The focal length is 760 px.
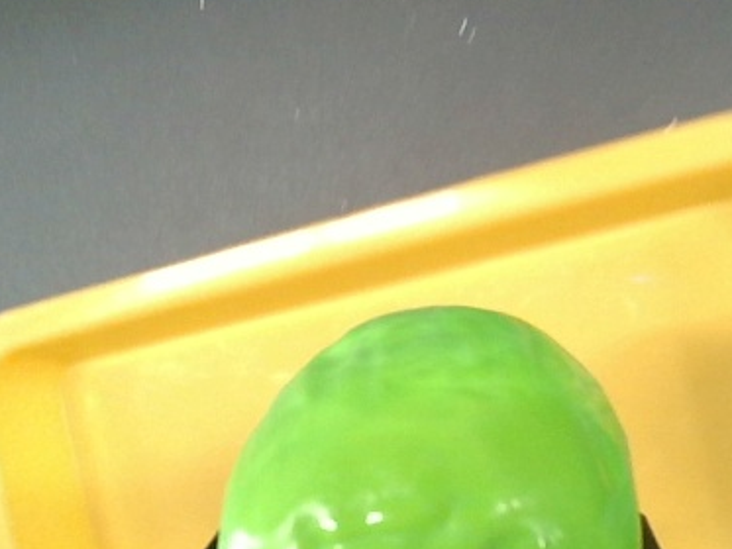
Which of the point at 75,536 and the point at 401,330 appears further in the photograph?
the point at 75,536

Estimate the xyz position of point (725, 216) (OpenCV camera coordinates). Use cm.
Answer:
(11.7, -1.9, 23.6)

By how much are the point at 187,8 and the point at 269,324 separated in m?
0.125

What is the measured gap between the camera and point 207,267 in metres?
0.278

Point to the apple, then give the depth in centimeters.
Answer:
[428,530], 11.5 centimeters

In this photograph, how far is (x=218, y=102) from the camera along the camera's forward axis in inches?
11.75

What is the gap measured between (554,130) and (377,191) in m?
0.067

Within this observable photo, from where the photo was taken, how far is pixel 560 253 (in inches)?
10.05

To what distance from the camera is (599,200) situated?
236 mm

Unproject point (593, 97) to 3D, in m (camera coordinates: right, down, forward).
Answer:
(0.077, -0.060, 0.250)

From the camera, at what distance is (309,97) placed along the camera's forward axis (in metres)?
0.286

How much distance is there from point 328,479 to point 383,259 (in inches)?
5.84

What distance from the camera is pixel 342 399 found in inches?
5.18

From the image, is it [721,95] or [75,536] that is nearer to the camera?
[721,95]

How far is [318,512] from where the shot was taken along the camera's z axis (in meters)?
0.119

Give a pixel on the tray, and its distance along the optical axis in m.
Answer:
(75, 402), 0.325 m

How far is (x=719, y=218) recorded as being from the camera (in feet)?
0.776

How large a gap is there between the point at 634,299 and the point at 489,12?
0.364 ft

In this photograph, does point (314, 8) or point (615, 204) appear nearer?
point (615, 204)
